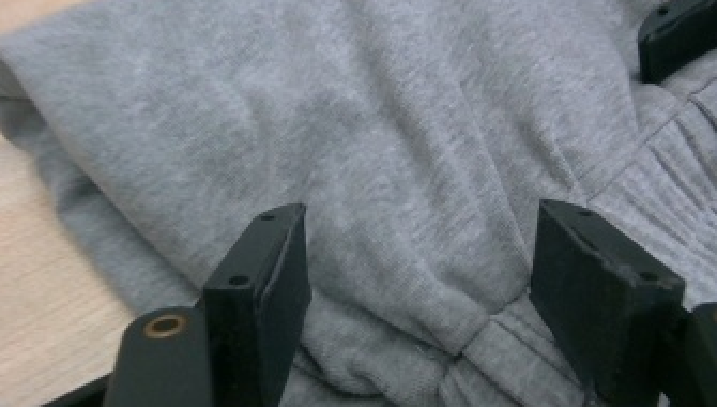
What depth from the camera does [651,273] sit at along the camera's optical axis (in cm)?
6.4

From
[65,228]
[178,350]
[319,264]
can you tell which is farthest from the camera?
[65,228]

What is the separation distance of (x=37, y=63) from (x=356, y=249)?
0.287 ft

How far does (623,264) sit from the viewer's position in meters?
0.067

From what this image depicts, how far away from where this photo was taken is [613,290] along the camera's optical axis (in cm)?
6.6

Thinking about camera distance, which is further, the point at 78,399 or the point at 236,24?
the point at 236,24

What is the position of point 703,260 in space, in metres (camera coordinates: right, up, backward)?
(0.074, -0.012, -0.095)

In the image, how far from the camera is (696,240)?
9.8 cm

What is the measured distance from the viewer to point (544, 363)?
0.085 m

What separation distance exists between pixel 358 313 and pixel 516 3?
0.110m

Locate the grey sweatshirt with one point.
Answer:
(392,127)

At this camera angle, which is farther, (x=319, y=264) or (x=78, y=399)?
(x=319, y=264)

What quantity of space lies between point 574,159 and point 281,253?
0.070 meters

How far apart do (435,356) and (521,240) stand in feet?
0.099

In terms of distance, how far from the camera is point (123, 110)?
10.5cm

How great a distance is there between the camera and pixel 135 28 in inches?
4.60

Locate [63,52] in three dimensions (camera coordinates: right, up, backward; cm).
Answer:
(-6.5, 3.3, -10.5)

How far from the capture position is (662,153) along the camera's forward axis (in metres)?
0.112
